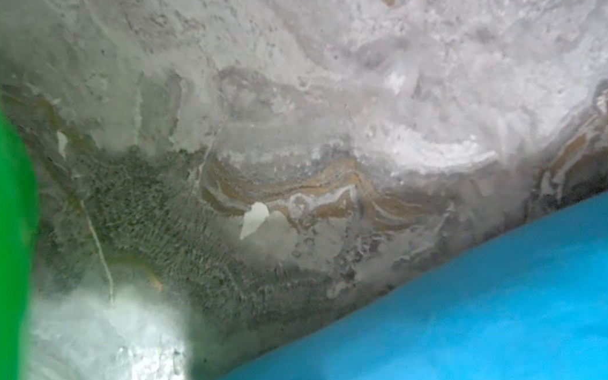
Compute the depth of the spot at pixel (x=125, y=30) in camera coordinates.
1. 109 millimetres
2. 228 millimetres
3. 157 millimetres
1. 109 millimetres
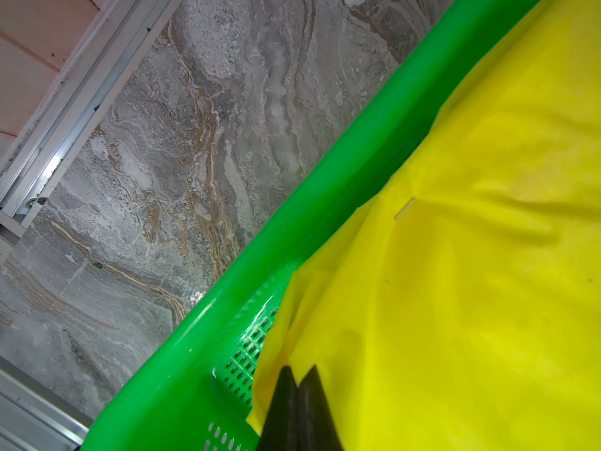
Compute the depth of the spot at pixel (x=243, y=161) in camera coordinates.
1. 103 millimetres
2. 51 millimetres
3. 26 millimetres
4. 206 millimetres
4. 206 millimetres
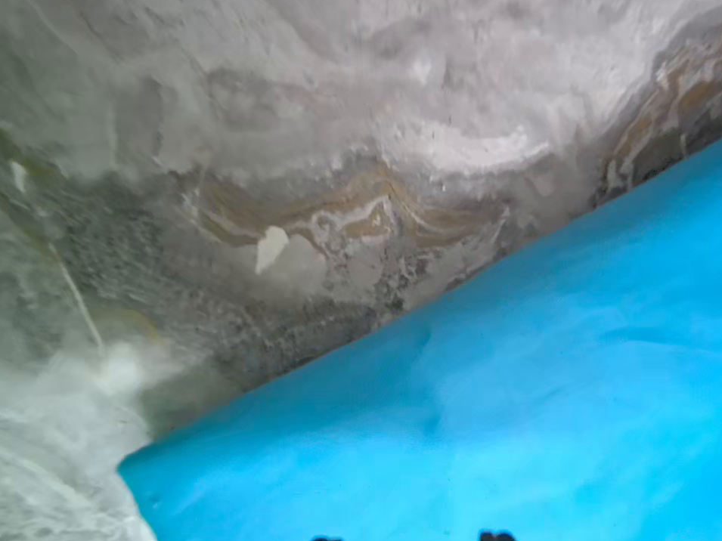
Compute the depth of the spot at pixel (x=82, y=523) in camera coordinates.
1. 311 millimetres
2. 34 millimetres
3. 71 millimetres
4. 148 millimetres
4. 148 millimetres
